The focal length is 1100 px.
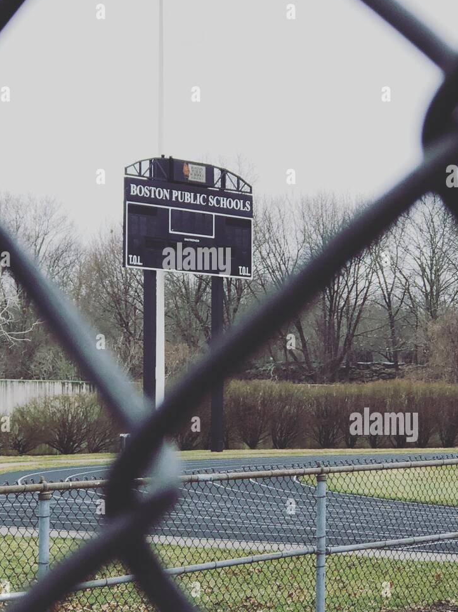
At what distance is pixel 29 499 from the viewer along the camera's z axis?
16.2 meters

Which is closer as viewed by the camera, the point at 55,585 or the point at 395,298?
the point at 55,585

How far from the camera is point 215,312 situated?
24.3 metres

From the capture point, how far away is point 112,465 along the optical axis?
1187 millimetres

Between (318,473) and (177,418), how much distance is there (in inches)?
251

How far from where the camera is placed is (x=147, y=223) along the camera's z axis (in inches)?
956

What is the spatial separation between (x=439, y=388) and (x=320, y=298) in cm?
3249

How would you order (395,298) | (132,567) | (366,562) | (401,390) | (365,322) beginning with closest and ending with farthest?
(132,567)
(366,562)
(395,298)
(365,322)
(401,390)

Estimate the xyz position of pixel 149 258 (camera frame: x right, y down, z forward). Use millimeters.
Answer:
(-1728, -1026, 23884)

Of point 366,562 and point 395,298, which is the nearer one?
point 366,562

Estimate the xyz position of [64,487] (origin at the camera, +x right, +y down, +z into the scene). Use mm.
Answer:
(-881, 973, 5894)

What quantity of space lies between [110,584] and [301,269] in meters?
5.03

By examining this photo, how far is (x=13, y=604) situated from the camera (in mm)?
1299

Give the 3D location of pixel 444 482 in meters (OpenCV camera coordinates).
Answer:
(3.66, 2.98, 18.85)

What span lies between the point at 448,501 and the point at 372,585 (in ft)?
21.9

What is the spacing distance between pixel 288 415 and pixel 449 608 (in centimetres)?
2383

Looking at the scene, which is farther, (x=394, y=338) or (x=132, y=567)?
(x=394, y=338)

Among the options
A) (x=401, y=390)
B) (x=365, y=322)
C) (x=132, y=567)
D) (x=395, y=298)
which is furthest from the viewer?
(x=401, y=390)

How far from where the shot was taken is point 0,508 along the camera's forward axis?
15.4m

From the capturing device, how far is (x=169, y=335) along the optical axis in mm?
30074

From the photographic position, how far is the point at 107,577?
20.7 feet

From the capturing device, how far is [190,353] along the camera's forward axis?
26.7m

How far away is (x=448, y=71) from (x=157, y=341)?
2214cm
